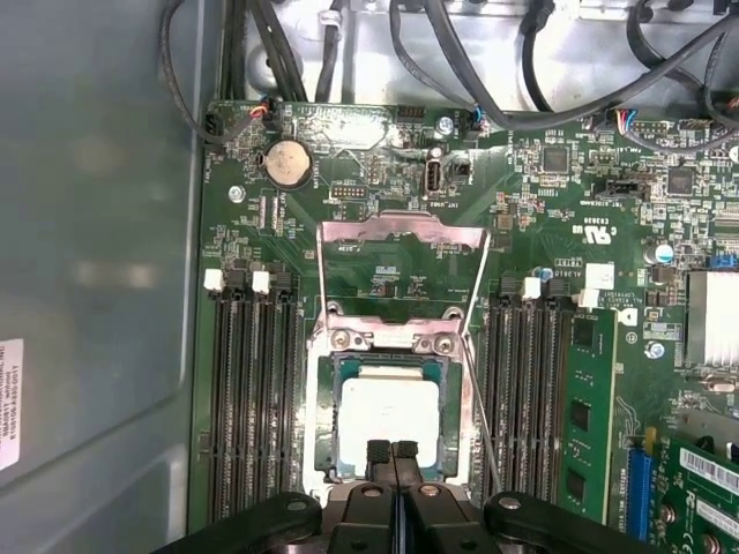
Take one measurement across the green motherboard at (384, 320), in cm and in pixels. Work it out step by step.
Physical size ~ 22.7 cm
Opposite edges: (198, 315), (708, 329)
Size in the image = sqrt((708 - 198)**2 + (329 - 315)**2) = 510 px
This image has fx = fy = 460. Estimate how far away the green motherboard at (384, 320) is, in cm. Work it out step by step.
Depth = focal length * physical size / size in the image = 460 * 22.7 / 510 = 20.5 cm
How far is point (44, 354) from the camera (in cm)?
11.7
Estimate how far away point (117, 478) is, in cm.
15.5
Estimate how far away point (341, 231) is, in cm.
20.6
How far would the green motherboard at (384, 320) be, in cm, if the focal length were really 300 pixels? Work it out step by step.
Depth = focal length * physical size / size in the image = 300 * 22.7 / 510 = 13.4 cm
